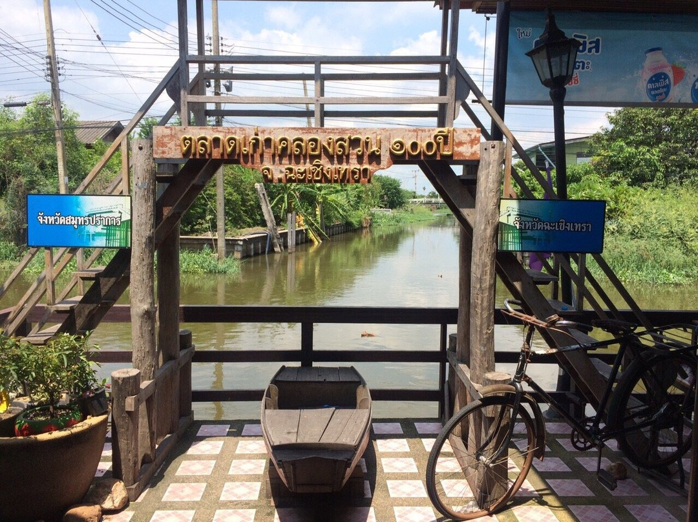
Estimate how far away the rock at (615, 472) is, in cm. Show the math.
Opposite edges: (606, 470), (627, 470)
Real size ≈ 17.3 cm
Apparent size = 627 − 606 = 21 px
Focal length ≈ 590 px
Distance from the camera = focal length × real size / apparent size = 590 × 17.3 / 21 = 486.0 cm
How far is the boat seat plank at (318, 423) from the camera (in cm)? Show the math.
Opposite edges: (300, 410), (335, 410)
Real size ≈ 27.7 cm
Apparent size = 335 − 300 = 35 px
Distance from the camera = focal length × real size / apparent size = 590 × 27.7 / 35 = 466.9 cm
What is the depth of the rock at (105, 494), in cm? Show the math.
Opposite edges: (83, 500), (128, 500)
Real size ≈ 32.1 cm
Apparent size = 128 − 83 = 45 px
Distance from the camera = focal length × real size / apparent size = 590 × 32.1 / 45 = 420.9 cm
